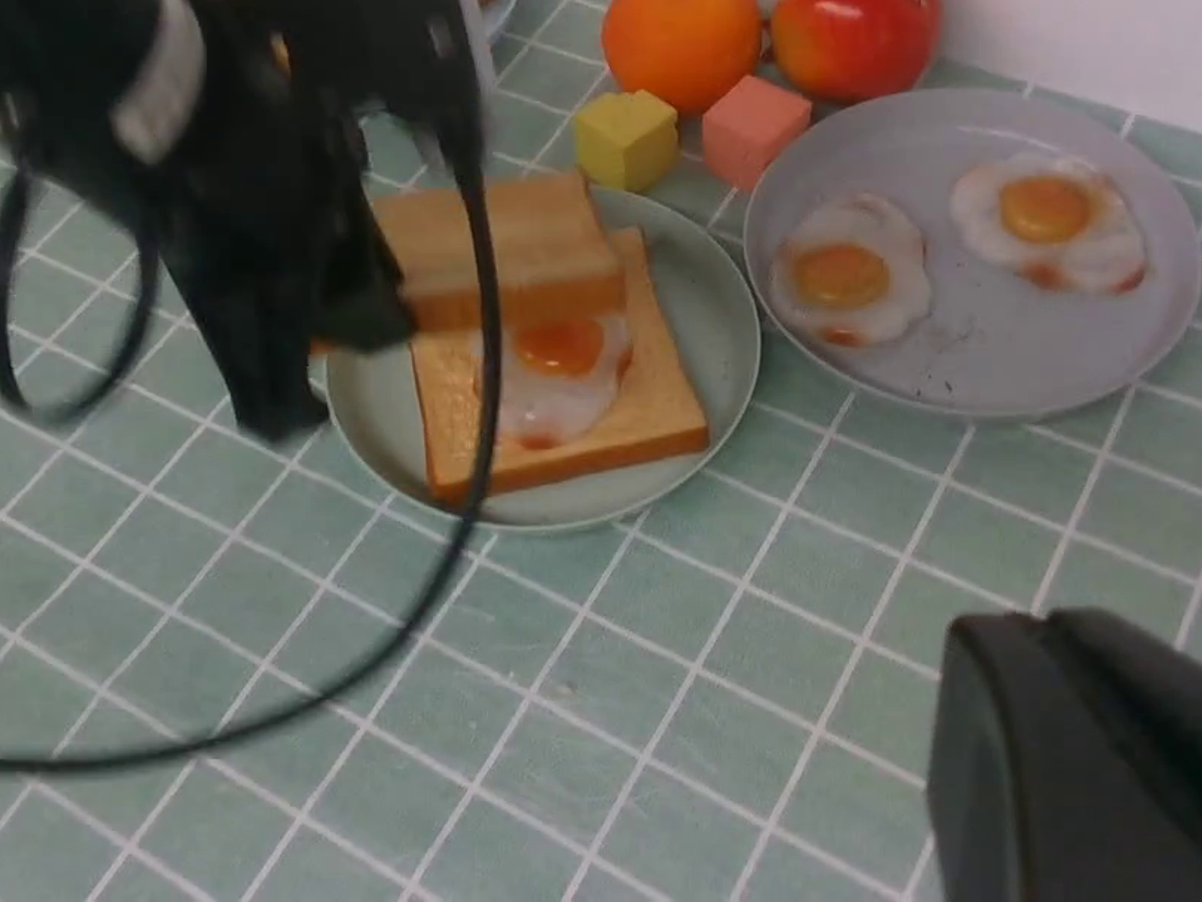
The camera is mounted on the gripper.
After setting the jaws for the plate near (1021,353) and then reaching for the egg near (1040,212), is the jaw gap too narrow or too wide? Answer: too wide
Suppose each object is pasted where the other one was. Is the egg near (1040,212) now to the right or left of the toast near (650,427)? Answer: left
From the camera's view, would pushing the egg near (1040,212) on its left side make it slide toward the toast near (650,427)? Answer: no
Suppose the robot's fingers can barely span the egg near (1040,212). Would they span the plate near (1021,353)? Answer: no
